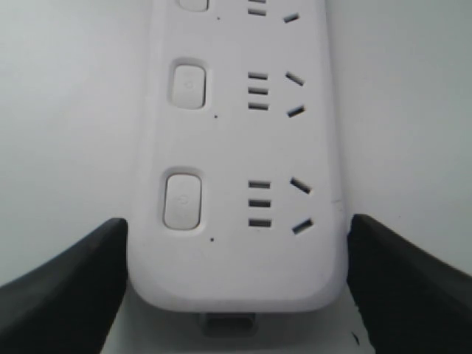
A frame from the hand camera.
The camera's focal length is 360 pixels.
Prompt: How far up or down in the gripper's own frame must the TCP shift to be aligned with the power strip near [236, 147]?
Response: Up 1.3 inches.

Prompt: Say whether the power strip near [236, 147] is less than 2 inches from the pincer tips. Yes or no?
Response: Yes.

